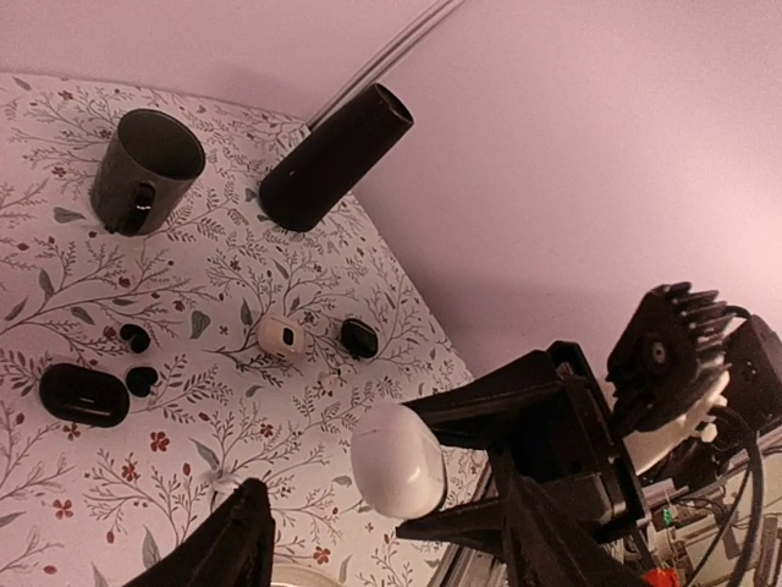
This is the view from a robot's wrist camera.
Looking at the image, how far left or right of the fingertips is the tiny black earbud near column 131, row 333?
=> left by 20.5 centimeters
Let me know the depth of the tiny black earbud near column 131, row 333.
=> about 28.8 centimeters
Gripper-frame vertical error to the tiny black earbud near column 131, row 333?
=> down by 6.9 centimeters
